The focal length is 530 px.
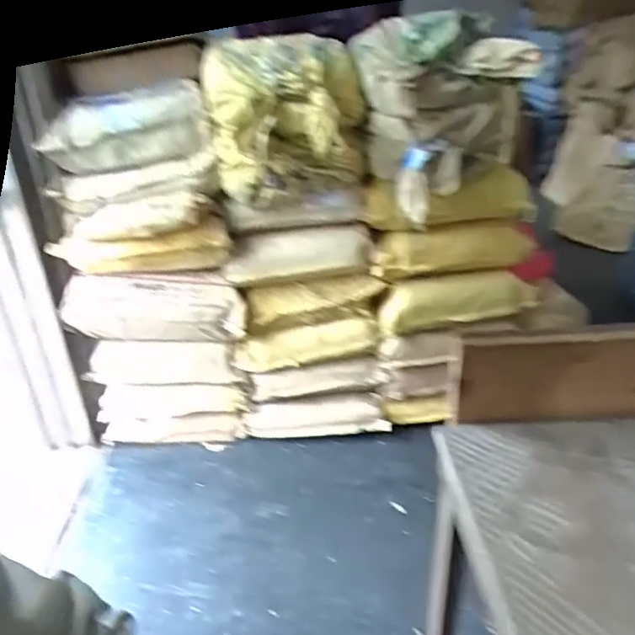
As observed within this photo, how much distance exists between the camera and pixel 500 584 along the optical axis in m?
0.38

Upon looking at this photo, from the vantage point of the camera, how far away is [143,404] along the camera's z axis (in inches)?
60.00

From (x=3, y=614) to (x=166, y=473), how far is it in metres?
1.33

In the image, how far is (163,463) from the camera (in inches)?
60.06

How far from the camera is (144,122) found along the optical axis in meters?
1.21

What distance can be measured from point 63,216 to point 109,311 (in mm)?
256

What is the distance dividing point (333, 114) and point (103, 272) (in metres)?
0.68

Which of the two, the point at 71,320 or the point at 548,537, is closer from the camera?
the point at 548,537

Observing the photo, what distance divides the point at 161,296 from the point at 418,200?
699mm

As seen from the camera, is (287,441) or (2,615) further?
(287,441)

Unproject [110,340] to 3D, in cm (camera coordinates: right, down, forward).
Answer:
(-55.7, 6.2, 142.2)

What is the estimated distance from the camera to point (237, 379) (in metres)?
1.53

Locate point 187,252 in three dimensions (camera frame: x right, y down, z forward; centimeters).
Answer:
(-33.0, -16.6, 133.9)

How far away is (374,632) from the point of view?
110.2 centimetres

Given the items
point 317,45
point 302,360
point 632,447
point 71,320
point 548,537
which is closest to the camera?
point 548,537

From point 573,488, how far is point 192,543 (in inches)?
42.01

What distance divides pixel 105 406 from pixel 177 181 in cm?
67.0

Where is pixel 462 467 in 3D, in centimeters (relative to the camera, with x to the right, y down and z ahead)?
(13.0, 13.5, 47.3)

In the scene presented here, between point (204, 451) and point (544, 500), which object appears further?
point (204, 451)

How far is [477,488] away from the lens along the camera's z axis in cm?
44.9

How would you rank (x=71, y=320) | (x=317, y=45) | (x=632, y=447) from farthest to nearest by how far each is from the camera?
1. (x=71, y=320)
2. (x=317, y=45)
3. (x=632, y=447)

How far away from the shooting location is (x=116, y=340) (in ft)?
4.67

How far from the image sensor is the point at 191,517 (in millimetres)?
1369
